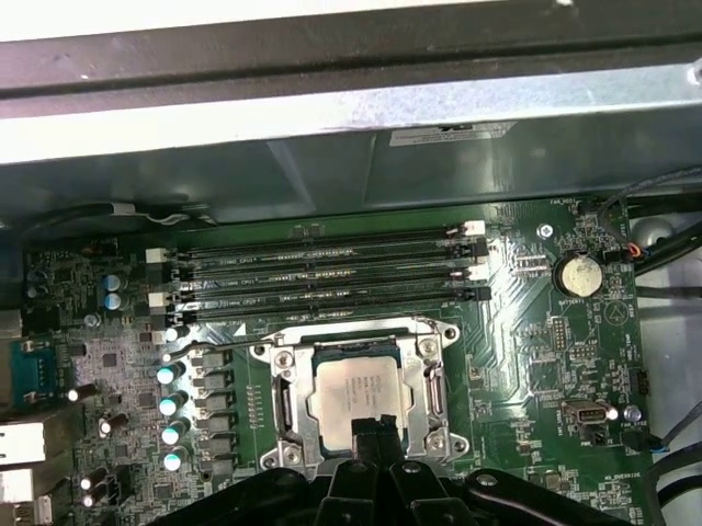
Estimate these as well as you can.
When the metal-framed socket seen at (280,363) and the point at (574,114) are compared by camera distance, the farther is the metal-framed socket seen at (280,363).
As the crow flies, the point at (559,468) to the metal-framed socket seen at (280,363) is 15 cm.
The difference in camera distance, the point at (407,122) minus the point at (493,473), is -4 cm.
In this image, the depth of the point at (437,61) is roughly 7 cm.
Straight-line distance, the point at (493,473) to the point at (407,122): 9 cm.
